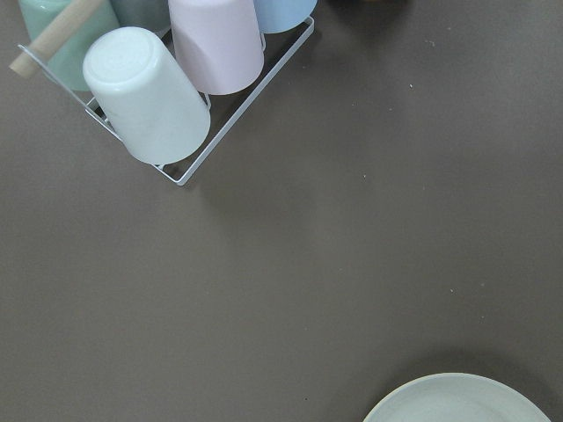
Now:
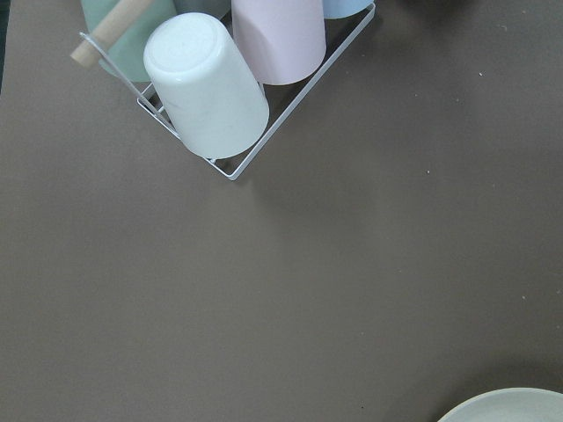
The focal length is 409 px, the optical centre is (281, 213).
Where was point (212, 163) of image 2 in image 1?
[160, 169]
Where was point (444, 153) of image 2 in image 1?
[379, 158]
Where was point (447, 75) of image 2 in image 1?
[381, 86]
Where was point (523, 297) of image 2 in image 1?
[451, 290]
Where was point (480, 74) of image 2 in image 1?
[411, 86]
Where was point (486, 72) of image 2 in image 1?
[416, 84]
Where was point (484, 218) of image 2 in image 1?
[415, 218]
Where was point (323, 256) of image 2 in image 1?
[267, 256]
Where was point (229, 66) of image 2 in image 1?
[165, 77]
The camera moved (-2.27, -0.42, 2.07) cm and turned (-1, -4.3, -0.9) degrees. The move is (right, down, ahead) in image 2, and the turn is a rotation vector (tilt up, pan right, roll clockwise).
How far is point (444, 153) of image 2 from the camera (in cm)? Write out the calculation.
In image 1: (379, 158)
Lens distortion: small
With the camera's turn undone = (379, 158) rotated by (1, 4.3, 0.9) degrees = (413, 151)
Parallax in x = 413 - 444 = -31 px
Pixels from centre = 413 - 281 = 132 px
Depth = (focal length × move right - pixels from centre × move ahead) / parallax = (409 × (-2.27) - 132 × 2.07) / (-31) = (-928.43 - 273.24) / (-31) = -1201.67 / (-31) = 38.8 cm
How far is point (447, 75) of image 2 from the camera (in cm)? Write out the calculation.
In image 1: (381, 86)
Lens distortion: small
With the camera's turn undone = (381, 86) rotated by (1, 4.3, 0.9) degrees = (417, 77)
Parallax in x = 417 - 447 = -30 px
Pixels from centre = 417 - 281 = 136 px
Depth = (focal length × move right - pixels from centre × move ahead) / parallax = (409 × (-2.27) - 136 × 2.07) / (-30) = (-928.43 - 281.52) / (-30) = -1209.95 / (-30) = 40.3 cm
